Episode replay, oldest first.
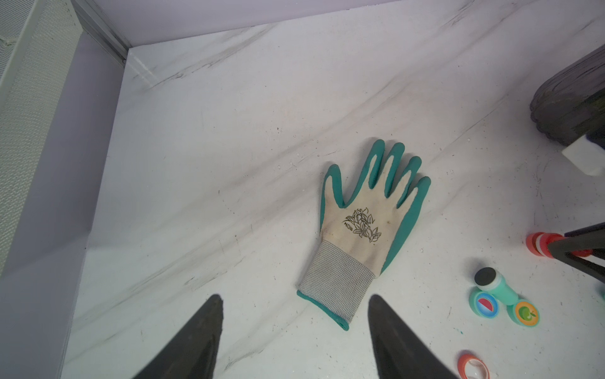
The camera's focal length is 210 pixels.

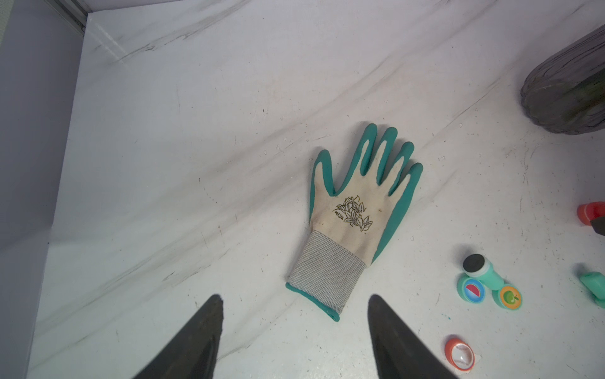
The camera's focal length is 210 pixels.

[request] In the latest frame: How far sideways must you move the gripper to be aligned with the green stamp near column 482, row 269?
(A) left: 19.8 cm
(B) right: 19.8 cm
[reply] B
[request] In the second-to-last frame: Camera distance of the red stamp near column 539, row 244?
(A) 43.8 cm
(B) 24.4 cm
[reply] B
